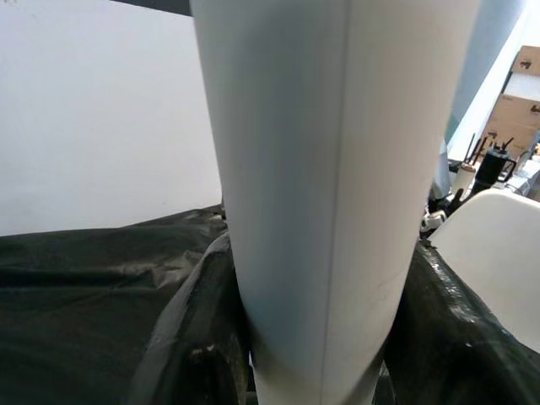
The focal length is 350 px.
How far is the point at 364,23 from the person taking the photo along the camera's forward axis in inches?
1.89

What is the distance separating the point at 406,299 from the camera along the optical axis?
0.216ft

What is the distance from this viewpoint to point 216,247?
7.4 centimetres

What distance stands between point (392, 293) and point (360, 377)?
21mm

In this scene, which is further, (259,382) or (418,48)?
(259,382)

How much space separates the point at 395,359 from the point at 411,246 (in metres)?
0.026

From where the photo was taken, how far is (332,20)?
0.156ft

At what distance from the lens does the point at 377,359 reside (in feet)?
0.233

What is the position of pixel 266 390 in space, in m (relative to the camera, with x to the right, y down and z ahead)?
(-0.002, 0.042, 0.077)

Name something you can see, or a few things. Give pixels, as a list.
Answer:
- leg (325,186)

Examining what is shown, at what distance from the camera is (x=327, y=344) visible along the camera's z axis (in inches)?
2.45

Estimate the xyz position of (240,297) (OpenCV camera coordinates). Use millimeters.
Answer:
(-7, 19, 68)

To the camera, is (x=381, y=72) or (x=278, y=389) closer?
(x=381, y=72)

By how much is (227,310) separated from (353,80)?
0.044 meters

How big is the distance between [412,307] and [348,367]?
0.056ft

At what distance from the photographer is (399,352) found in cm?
6.7

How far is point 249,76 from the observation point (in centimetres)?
5.4
